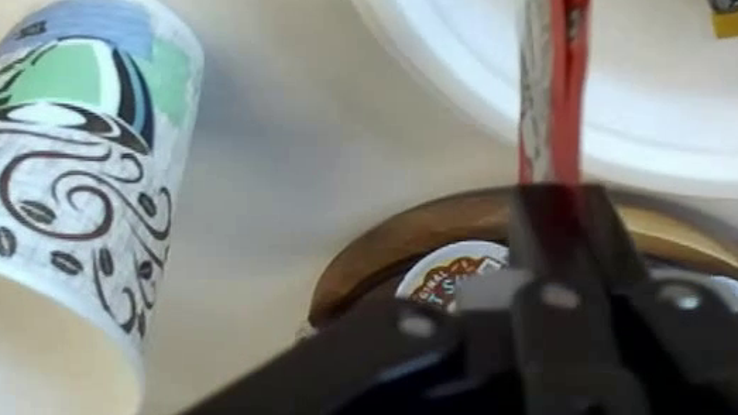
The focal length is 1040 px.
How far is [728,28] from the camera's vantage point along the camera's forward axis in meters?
0.283

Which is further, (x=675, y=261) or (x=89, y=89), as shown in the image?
(x=675, y=261)

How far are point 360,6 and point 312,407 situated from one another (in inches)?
7.65

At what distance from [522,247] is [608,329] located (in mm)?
29

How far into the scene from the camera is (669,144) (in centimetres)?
31.2

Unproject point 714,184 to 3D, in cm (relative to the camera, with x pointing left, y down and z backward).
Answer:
(-10.5, -0.7, -31.4)

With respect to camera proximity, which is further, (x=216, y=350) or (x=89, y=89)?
(x=216, y=350)

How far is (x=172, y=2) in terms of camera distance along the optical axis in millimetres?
317

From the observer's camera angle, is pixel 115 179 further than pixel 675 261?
No

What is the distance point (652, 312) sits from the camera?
0.126 m

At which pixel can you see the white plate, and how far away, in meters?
(730,113), 0.306 meters

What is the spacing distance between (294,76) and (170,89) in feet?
0.152

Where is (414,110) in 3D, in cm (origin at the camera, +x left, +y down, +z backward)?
(-1.5, -3.2, -33.9)

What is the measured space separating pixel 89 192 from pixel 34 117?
0.086 ft

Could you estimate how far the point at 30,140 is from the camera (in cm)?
26.3

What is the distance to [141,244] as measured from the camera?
0.889ft

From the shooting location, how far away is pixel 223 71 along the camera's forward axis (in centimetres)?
33.7

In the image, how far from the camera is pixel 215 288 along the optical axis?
1.438ft

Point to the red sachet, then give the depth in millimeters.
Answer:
[555,38], 163 millimeters
